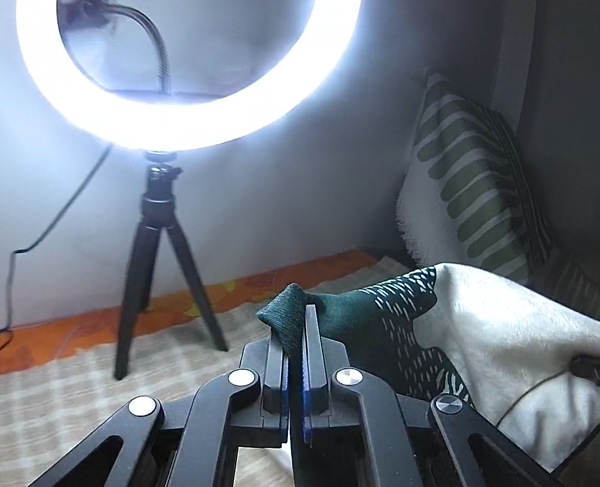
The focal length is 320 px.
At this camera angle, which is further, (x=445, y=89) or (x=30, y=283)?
(x=445, y=89)

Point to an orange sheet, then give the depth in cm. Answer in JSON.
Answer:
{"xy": [66, 333], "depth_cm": 26.6}

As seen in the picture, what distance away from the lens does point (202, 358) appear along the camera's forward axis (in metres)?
0.294

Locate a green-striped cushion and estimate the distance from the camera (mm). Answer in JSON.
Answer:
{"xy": [473, 182], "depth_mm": 509}

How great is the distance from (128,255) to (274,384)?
0.300 metres

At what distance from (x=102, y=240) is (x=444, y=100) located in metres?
0.588

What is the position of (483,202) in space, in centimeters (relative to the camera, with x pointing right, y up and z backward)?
(32.4, 7.0, -50.1)

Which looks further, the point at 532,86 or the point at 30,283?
the point at 532,86

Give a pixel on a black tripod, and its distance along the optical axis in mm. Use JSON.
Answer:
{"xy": [141, 260], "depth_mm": 243}

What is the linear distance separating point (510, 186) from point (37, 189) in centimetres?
74.0

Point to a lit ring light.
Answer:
(189, 15)

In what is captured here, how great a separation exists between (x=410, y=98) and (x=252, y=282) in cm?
42.2

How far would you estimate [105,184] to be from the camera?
268mm

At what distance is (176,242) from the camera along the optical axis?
25.9 cm

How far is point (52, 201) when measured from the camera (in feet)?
0.783

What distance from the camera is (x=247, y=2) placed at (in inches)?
9.57

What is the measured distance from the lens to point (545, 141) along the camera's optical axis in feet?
2.764

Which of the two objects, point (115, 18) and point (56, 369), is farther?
point (56, 369)

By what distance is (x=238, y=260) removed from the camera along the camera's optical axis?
0.435 meters

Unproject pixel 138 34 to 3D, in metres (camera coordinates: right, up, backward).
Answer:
(-0.121, 0.155, -0.182)

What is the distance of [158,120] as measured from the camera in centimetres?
19.9

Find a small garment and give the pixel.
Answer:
(483, 333)
